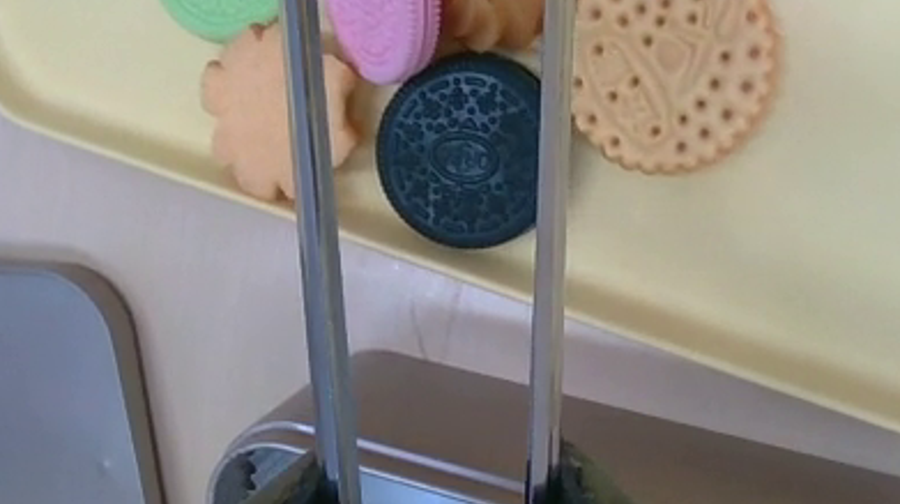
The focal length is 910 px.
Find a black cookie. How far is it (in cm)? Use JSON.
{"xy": [463, 148], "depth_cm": 21.5}
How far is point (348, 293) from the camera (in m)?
0.254
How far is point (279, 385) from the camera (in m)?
0.271
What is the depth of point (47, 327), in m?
0.287
